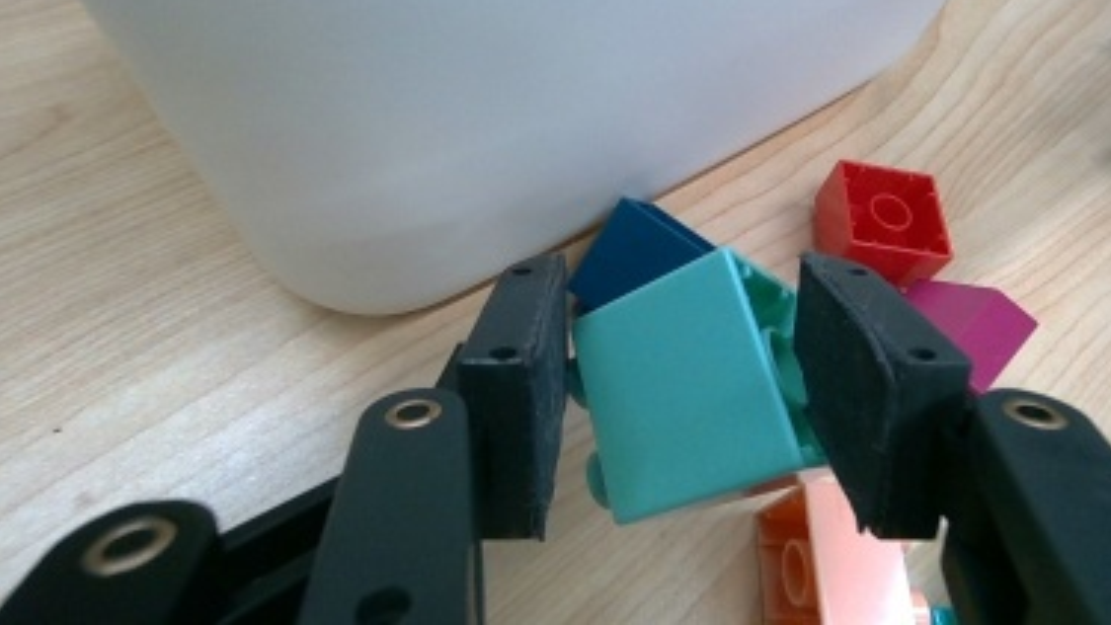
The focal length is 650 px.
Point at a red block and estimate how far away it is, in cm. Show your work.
Position in the image: (878, 205)
Edge pixels: (816, 211), (947, 237)
Apparent size = √((947 - 816)² + (237 - 211)²) = 134 px
Physical size ≈ 3.8 cm
Depth = focal length · physical size / apparent size = 650 · 3.8 / 134 = 18.4 cm
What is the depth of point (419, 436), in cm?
6.6
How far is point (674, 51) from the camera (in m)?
0.134
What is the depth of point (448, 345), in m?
0.168
